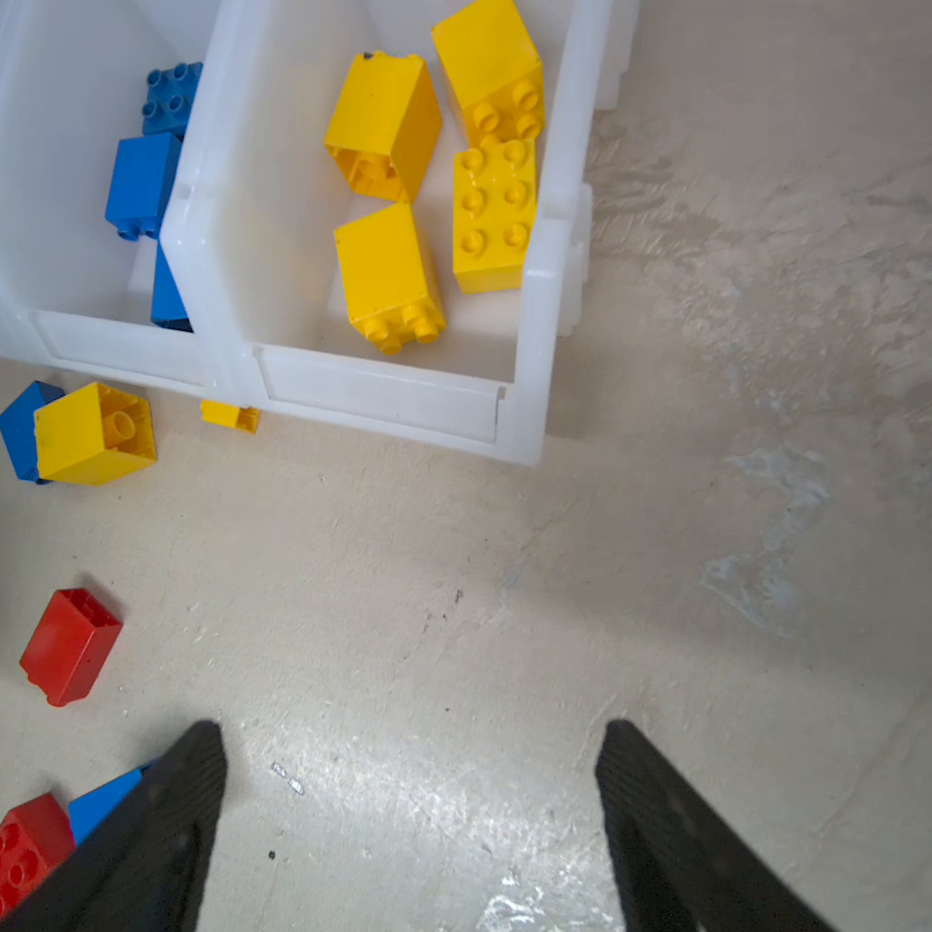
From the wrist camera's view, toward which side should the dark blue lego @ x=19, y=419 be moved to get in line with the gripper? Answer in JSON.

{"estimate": "right"}

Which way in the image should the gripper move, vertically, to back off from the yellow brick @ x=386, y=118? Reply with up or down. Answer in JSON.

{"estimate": "down"}

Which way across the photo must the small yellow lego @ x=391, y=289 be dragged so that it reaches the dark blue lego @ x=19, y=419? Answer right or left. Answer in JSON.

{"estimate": "left"}

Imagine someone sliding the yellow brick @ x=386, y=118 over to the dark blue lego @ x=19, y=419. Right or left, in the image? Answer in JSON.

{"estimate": "left"}

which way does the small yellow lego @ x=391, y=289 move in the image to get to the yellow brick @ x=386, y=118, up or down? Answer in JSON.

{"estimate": "up"}

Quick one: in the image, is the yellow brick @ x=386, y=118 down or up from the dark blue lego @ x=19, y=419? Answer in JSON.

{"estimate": "up"}

